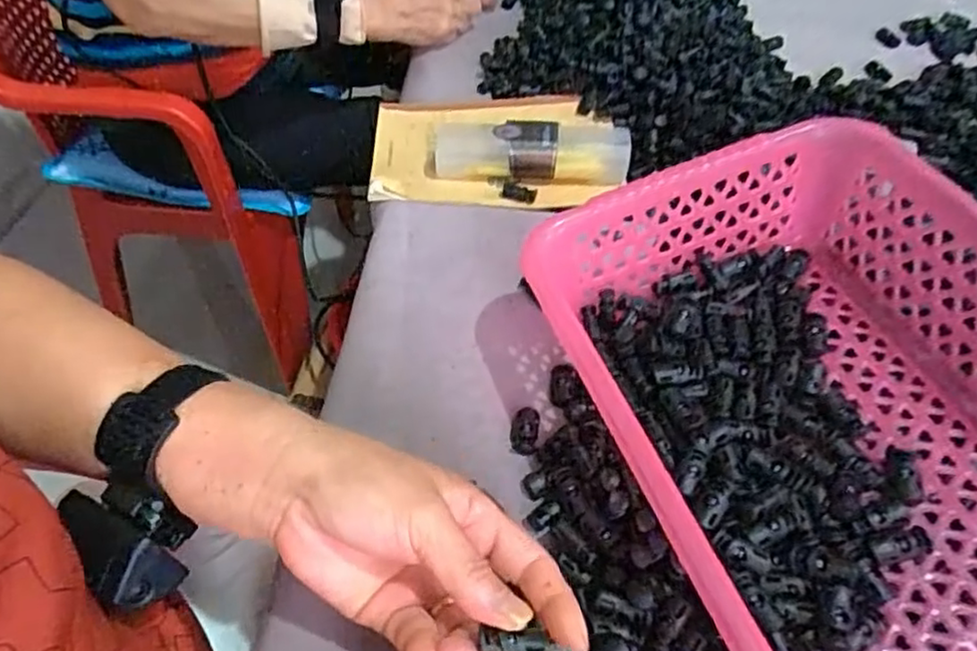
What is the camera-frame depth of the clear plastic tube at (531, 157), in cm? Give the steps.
Opposite edges: (432, 147), (631, 153)
Actual size parallel to the image plane ~ 16.5 cm
Apparent size = sqrt((631 - 432)**2 + (153 - 147)**2) = 199 px
Focal length ~ 680 px
Depth = focal length * actual size / apparent size = 680 * 16.5 / 199 = 56.4 cm
